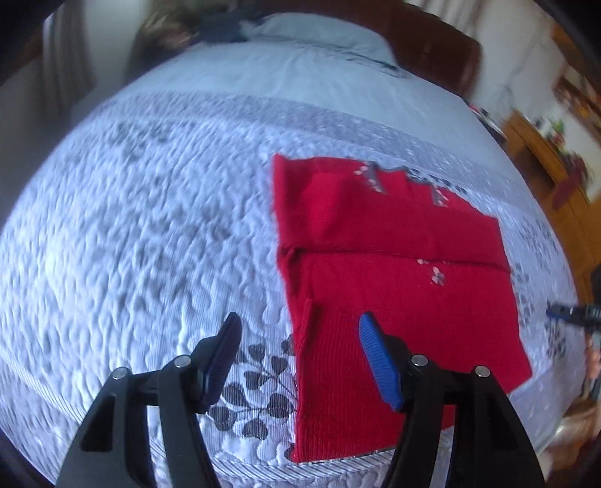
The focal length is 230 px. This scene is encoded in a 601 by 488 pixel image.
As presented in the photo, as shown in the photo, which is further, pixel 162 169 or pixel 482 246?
pixel 482 246

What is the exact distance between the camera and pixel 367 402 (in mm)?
186

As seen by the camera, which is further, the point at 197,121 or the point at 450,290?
the point at 197,121

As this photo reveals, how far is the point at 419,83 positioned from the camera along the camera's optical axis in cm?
90.2

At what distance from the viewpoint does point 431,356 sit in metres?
0.223

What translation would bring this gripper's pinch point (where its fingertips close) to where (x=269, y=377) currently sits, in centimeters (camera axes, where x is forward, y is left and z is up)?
(5.8, 2.8, -7.6)

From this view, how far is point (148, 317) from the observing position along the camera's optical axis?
18.3cm

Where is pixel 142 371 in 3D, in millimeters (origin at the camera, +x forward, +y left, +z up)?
(154, 143, -106)

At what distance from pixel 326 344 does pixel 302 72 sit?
2.686 feet

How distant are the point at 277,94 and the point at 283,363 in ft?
1.918

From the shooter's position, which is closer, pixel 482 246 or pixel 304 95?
pixel 482 246

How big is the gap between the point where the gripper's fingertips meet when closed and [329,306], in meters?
0.111

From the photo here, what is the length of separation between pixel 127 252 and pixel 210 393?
0.741 ft

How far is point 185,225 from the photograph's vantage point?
0.253m

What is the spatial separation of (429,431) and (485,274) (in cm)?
41.1

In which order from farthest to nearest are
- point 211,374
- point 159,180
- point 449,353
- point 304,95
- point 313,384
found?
point 304,95 > point 159,180 > point 449,353 > point 313,384 > point 211,374

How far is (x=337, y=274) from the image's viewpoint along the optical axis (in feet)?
0.851

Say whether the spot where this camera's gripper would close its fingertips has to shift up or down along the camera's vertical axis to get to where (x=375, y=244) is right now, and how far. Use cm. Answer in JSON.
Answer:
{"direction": "up", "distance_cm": 4.9}

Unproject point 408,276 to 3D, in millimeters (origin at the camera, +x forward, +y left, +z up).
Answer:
(281, -144, -27)

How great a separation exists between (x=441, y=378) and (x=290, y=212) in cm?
25.2

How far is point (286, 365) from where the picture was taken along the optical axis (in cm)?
19.9

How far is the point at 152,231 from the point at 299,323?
20.2cm

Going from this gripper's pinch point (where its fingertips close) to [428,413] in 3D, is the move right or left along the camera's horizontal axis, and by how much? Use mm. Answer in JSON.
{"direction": "right", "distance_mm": 39}

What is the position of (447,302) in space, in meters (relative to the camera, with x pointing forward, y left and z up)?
(0.271, -0.206, -0.065)

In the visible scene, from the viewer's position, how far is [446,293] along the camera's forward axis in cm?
27.9

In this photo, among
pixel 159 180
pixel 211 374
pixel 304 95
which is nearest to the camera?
pixel 211 374

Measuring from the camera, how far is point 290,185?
30.7 cm
